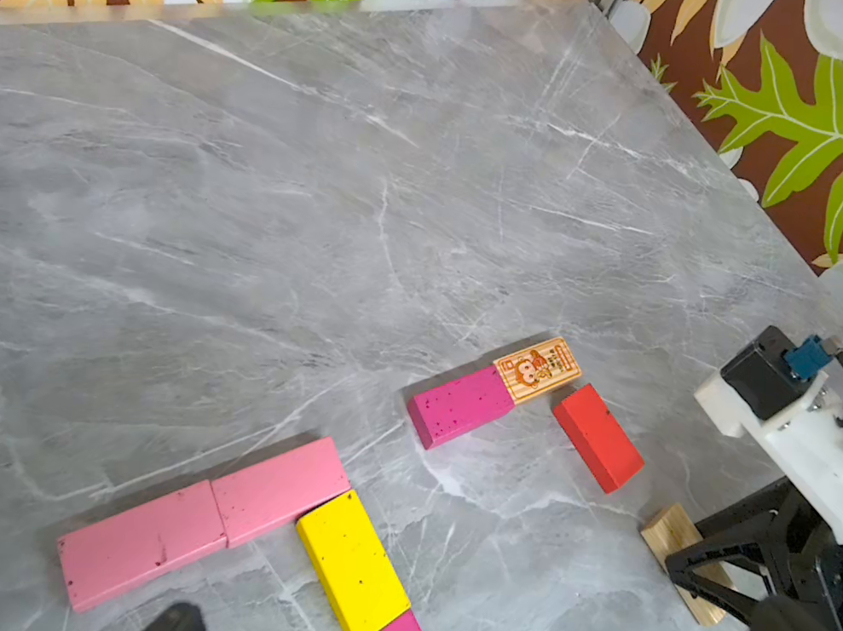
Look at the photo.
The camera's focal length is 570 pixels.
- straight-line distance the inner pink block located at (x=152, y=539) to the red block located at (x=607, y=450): 252 mm
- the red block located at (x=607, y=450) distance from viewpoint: 364 mm
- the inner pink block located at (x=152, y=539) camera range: 249 mm
